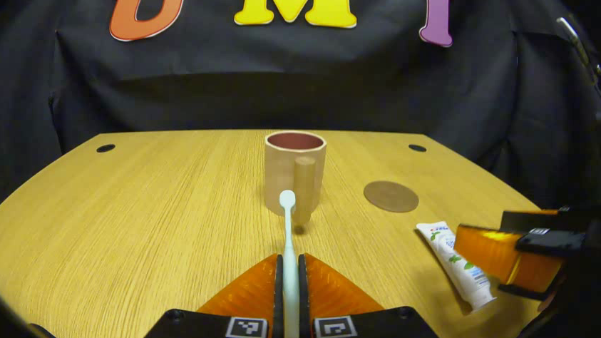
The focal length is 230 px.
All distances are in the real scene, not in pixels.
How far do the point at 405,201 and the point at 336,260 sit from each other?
169 millimetres

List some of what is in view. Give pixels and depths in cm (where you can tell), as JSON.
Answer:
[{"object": "tube", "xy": [458, 263]}, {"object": "white toothbrush", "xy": [287, 227]}, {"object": "tan cup", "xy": [294, 178], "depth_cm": 22.0}, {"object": "round brown coaster", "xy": [391, 197], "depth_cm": 32.5}, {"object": "wooden desk", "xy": [137, 238], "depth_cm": 19.8}]

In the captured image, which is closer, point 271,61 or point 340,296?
point 340,296

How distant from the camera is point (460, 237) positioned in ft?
0.60

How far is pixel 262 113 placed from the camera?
0.61m

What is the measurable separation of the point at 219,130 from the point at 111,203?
396 millimetres

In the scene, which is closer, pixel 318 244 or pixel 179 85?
pixel 318 244

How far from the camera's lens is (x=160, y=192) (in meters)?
0.29

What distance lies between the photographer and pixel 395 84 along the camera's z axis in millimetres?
596

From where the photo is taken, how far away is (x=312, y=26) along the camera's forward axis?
49.2 cm

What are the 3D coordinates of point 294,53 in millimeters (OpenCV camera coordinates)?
(-15, -348, 526)

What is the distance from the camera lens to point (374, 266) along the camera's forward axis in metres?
0.20

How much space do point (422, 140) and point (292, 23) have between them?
0.55m

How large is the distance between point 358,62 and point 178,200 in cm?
57.7

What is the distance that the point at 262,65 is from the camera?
1.756 feet

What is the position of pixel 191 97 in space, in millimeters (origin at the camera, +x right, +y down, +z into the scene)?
(-306, -227, 552)

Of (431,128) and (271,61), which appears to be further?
(431,128)

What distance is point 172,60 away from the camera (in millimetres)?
486
